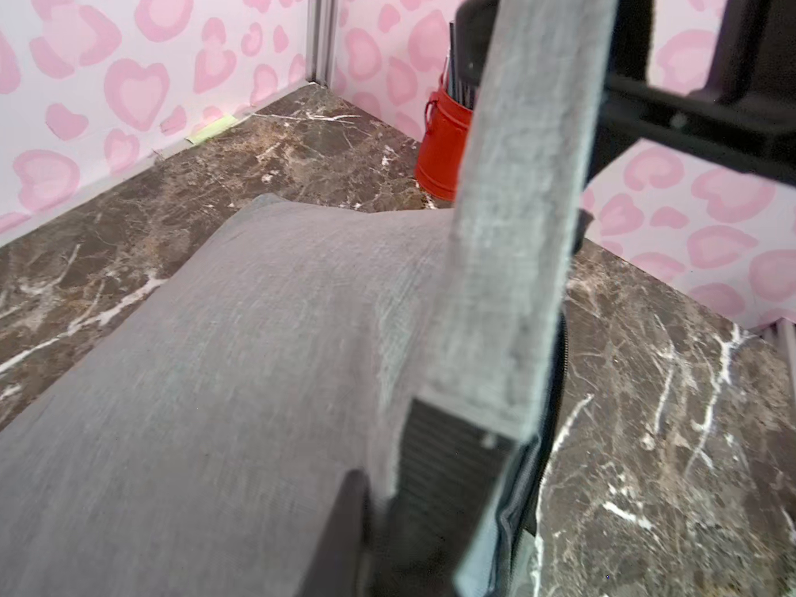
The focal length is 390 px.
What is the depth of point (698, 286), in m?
0.529
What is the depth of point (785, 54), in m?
0.071
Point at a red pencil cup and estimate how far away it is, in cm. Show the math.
Location: (445, 115)
Endpoints: (431, 194), (452, 98)
Span in pixels = √((452 - 431)² + (194 - 98)²) = 98 px
Real span ≈ 11.3 cm
Distance from the camera = focal length × real span / span in pixels = 390 × 11.3 / 98 = 45.0 cm
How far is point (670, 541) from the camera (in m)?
0.304
